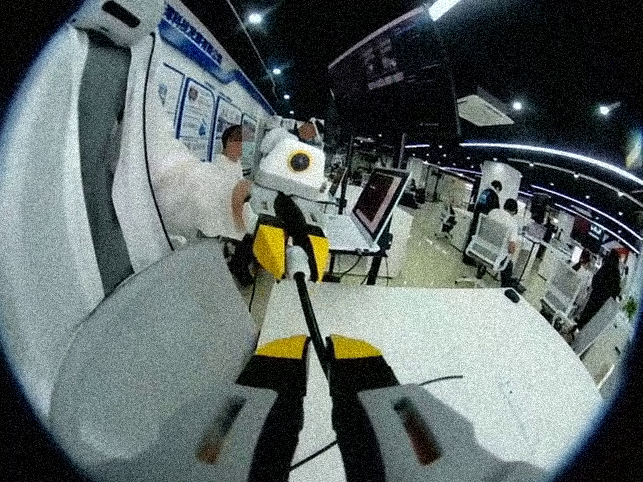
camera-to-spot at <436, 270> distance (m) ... 2.6
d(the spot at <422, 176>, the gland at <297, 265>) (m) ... 6.0
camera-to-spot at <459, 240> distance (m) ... 3.5
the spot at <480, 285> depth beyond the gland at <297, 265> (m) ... 1.9
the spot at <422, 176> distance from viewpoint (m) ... 5.2
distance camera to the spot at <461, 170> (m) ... 4.7
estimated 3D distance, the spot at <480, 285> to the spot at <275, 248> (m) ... 2.9
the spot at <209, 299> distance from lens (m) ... 0.3
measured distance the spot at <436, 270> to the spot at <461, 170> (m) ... 3.8
